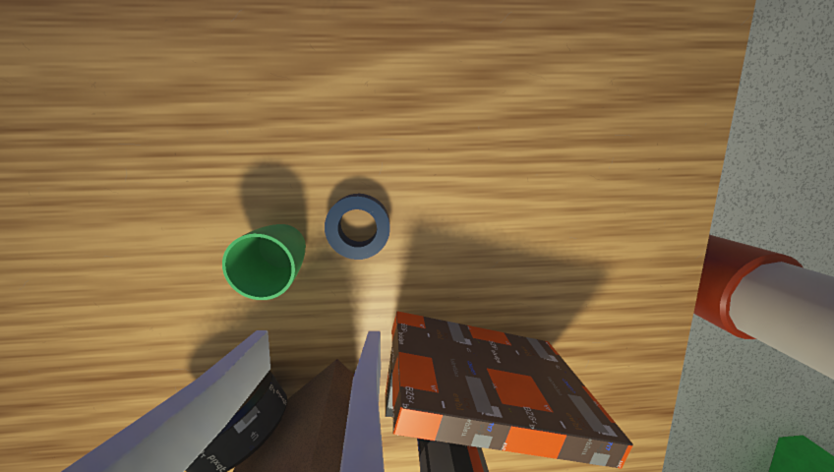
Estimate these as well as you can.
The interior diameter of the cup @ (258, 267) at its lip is 4.5 cm.
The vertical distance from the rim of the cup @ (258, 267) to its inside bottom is 5.1 cm.
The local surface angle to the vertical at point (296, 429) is 0 deg.
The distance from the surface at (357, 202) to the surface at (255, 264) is 9.9 cm.
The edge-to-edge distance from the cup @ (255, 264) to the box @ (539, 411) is 9.3 cm.
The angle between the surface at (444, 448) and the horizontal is 90 deg.
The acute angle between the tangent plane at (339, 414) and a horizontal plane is 90 deg.
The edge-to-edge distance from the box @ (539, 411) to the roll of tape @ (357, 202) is 6.3 cm.
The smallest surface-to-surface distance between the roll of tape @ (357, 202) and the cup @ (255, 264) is 2.0 cm.
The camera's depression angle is 75 deg.
